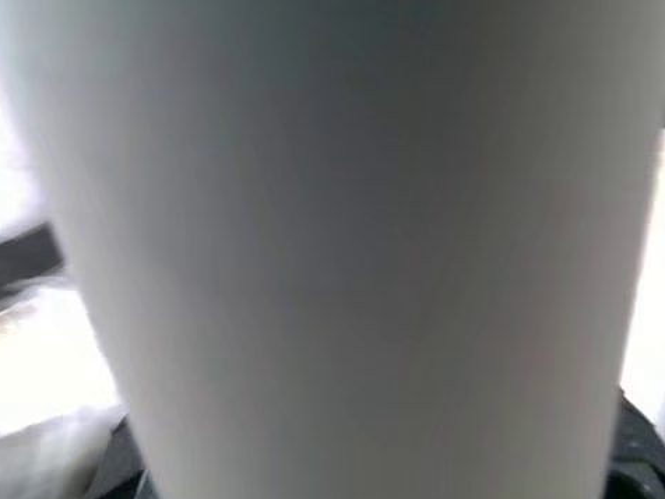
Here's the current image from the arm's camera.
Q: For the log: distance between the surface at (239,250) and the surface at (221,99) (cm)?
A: About 1 cm.
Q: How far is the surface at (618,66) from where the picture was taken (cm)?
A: About 4 cm.
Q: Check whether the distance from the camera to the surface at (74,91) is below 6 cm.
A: Yep.
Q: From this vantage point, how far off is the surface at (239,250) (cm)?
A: About 4 cm.
